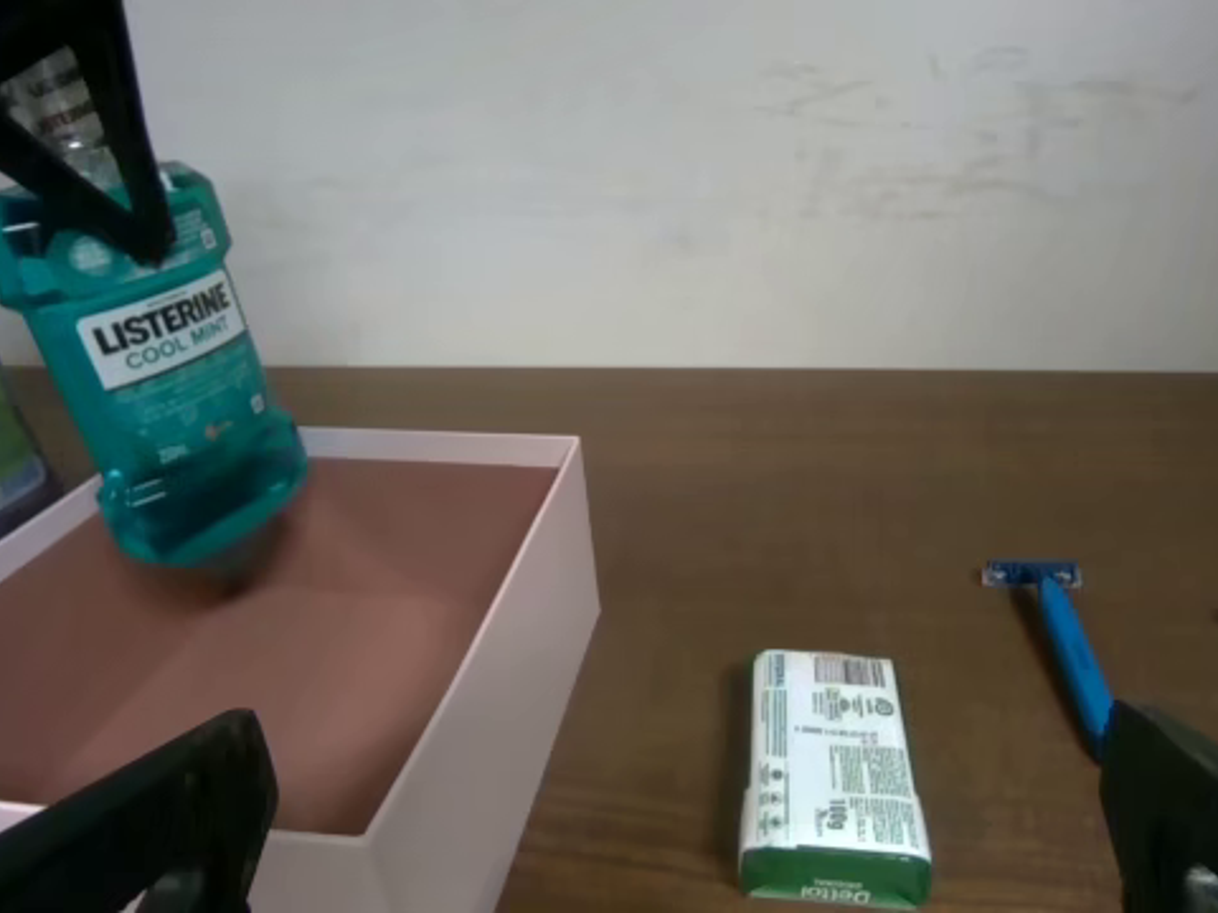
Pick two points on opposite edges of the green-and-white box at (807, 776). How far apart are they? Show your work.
Real size ≈ 5.1 cm
Opposite edges: (749, 773), (911, 784)
Size in the image = √((911 − 749)² + (784 − 773)²) = 162 px
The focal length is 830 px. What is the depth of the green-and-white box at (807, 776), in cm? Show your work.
Depth = focal length × real size / size in the image = 830 × 5.1 / 162 = 26.1 cm
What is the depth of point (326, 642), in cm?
37.7
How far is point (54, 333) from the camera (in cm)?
25.4
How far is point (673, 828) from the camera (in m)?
0.28
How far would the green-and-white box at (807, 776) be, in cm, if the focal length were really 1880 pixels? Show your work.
Depth = focal length × real size / size in the image = 1880 × 5.1 / 162 = 59.2 cm
